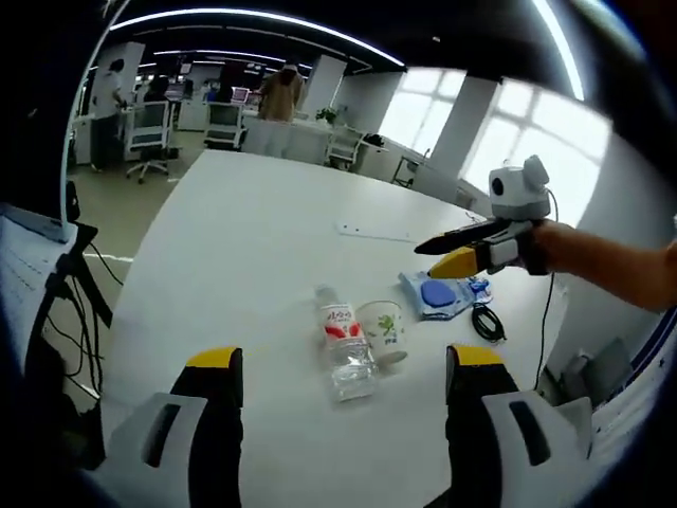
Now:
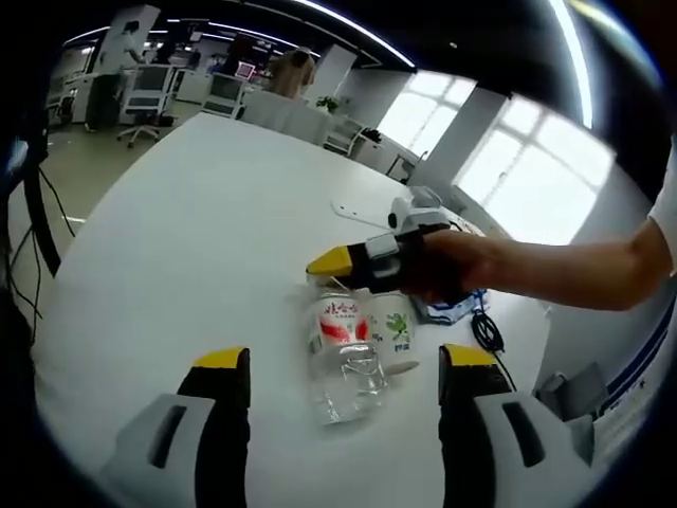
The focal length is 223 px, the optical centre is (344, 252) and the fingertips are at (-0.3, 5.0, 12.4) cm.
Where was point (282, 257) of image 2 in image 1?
[295, 279]
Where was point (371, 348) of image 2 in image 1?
[368, 343]
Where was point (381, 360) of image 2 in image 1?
[373, 351]
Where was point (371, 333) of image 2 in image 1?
[367, 332]
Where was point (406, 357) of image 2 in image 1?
[394, 348]
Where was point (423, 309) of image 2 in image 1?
[420, 308]
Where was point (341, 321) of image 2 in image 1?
[339, 324]
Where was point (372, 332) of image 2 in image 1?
[367, 331]
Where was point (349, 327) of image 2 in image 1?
[344, 328]
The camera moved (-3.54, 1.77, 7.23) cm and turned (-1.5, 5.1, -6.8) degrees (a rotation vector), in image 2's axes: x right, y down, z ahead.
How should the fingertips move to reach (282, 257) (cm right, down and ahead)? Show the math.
Match in image 1: (295, 279)
Lens distortion: too large to triangulate
Depth: about 29.8 cm
Right of the camera: about -8.5 cm
Down from the camera: about 0.8 cm
Offset = (right, down, depth) - fingertips = (-8.5, 0.8, 29.8) - (-0.3, 5.0, 12.4) = (-8.2, -4.2, 17.4) cm
Is that point where the fingertips would close? no
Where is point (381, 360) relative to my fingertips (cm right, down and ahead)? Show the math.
Match in image 1: (373, 351)
Lens distortion: small
With the camera's turn undone = (373, 351) rotated by (1.5, -5.1, 6.8) degrees = (341, 345)
Shift in x = 341 - 381 = -40 px
Pixels from centre = 341 - 344 = -3 px
Depth = (focal length * move right - pixels from centre * move ahead) / shift = (223 * (-3.54) - (-3) * 7.23) / (-40) = (-789.42 - (-21.69)) / (-40) = -767.73 / (-40) = 19.2 cm
Right of the camera: about 3.5 cm
Down from the camera: about 10.3 cm
Offset = (right, down, depth) - fingertips = (3.5, 10.3, 19.2) - (-0.3, 5.0, 12.4) = (3.8, 5.3, 6.8) cm
Is that point where the fingertips would close? no
